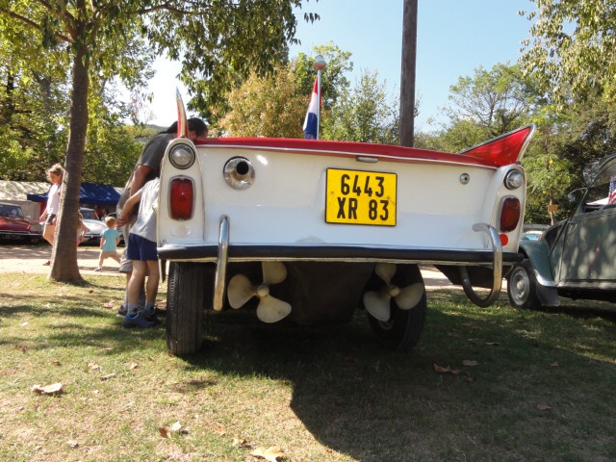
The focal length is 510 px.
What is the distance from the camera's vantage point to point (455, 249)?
9.34 ft

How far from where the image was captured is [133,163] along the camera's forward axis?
3316 cm

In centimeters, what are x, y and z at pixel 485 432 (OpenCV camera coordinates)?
(86, 97, 247)

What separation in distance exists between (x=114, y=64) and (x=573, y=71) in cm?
862

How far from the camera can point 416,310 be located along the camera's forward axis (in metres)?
3.77

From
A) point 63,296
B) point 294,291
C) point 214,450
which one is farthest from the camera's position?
point 63,296

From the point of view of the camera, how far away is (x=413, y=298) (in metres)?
3.33

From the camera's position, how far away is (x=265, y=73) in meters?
8.04

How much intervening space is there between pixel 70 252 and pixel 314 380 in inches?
199

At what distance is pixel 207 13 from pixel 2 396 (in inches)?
262

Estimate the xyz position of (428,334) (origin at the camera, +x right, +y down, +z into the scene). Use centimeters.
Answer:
(106, 91, 448)

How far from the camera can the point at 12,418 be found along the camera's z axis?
2475 mm

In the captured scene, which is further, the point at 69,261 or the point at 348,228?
the point at 69,261

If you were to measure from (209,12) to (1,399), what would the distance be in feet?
21.9

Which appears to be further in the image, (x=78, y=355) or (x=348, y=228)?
(x=78, y=355)

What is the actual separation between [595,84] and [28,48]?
1069cm

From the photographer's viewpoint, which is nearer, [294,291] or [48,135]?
[294,291]

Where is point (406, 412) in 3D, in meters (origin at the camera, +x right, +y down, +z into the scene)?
(0.52, 0.95, 2.69)

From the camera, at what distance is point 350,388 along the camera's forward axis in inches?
119

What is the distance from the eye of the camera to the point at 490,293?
9.46 ft

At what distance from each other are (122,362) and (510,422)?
2375 mm

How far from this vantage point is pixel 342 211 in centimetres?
278

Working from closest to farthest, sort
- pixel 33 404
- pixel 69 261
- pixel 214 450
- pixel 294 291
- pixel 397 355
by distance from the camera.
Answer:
1. pixel 214 450
2. pixel 33 404
3. pixel 294 291
4. pixel 397 355
5. pixel 69 261
